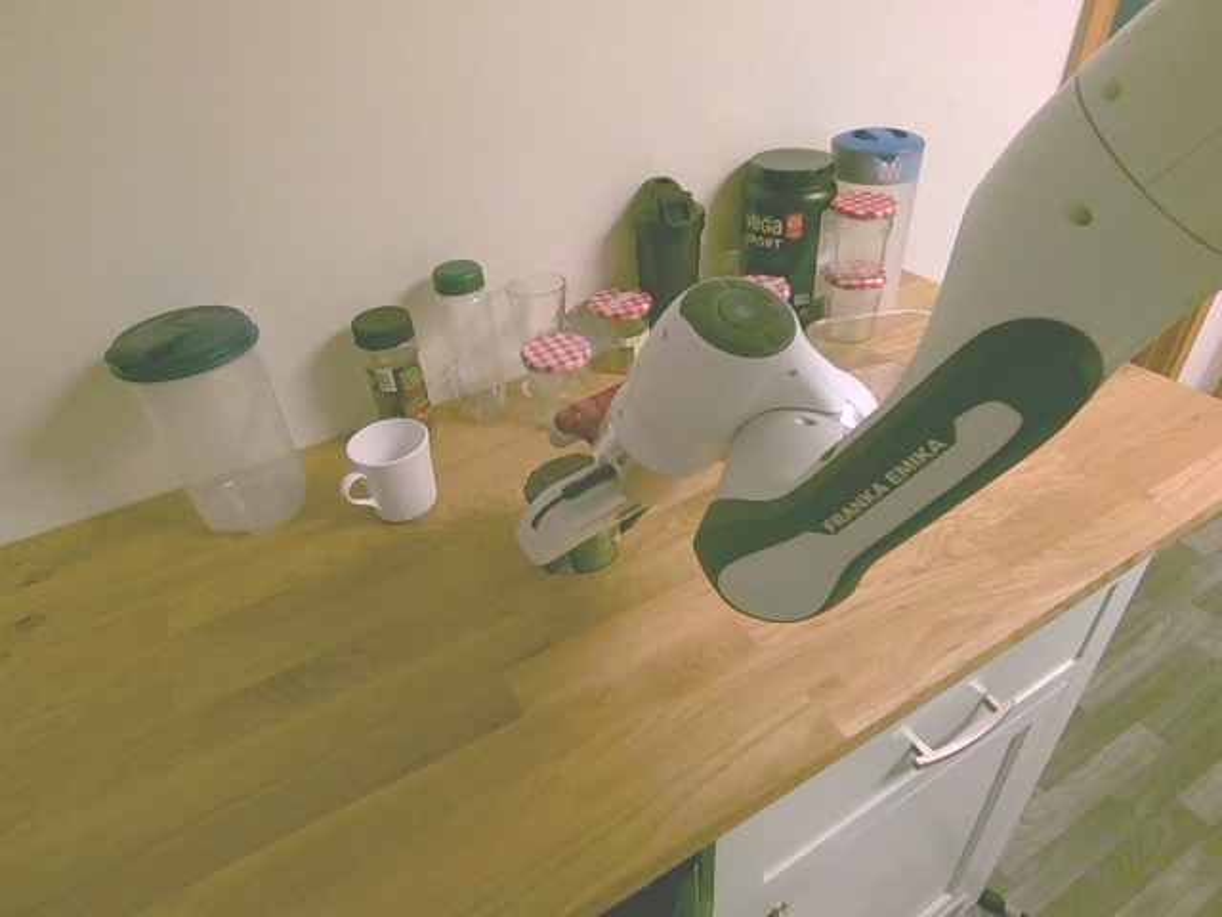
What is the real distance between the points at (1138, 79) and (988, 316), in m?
0.095
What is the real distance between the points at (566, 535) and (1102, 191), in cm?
38.6
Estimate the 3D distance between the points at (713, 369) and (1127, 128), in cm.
22.3
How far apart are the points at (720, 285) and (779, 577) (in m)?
0.180
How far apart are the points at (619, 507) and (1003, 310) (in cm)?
34.5
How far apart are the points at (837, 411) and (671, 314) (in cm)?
12.1
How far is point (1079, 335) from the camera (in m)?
0.305
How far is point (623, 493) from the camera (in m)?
0.570
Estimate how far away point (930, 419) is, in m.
0.336
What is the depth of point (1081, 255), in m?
0.297
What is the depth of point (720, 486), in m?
0.467
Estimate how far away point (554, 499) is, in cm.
53.4
